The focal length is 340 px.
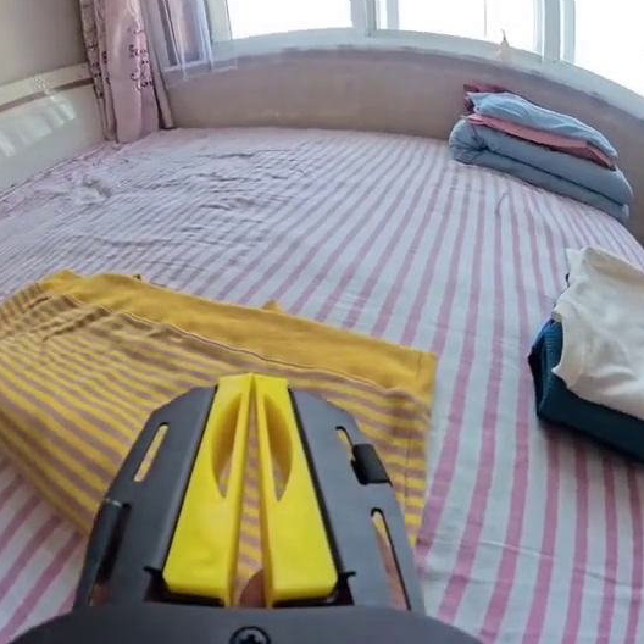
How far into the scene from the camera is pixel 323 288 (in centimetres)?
67.1

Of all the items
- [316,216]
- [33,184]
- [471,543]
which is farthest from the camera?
[33,184]

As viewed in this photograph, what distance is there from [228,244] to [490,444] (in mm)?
699

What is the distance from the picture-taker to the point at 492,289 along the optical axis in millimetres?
683

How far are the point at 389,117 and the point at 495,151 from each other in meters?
0.866

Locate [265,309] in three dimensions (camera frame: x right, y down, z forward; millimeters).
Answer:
(-99, -24, 601)

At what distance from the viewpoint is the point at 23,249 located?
0.938 metres

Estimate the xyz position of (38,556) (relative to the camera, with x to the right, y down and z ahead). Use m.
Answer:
(-0.317, 0.263, 0.234)

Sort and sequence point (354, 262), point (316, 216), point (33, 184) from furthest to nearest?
point (33, 184)
point (316, 216)
point (354, 262)

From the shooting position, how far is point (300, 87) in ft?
6.681

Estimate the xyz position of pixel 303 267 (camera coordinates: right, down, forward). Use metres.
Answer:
(-0.038, -0.116, 0.728)

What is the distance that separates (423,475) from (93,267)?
0.909m

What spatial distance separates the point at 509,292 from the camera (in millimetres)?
680

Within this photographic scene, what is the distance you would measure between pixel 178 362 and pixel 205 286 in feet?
0.800

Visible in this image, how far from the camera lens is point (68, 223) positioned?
3.503ft

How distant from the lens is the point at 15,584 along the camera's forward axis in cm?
20.0

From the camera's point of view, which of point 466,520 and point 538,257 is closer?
point 466,520

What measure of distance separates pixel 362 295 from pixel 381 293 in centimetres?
3.8

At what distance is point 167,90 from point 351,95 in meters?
1.465

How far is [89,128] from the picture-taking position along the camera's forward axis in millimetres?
2107

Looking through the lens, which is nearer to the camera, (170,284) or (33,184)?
(170,284)

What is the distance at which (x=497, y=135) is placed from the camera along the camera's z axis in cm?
131.6

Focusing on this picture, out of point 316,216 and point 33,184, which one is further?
point 33,184
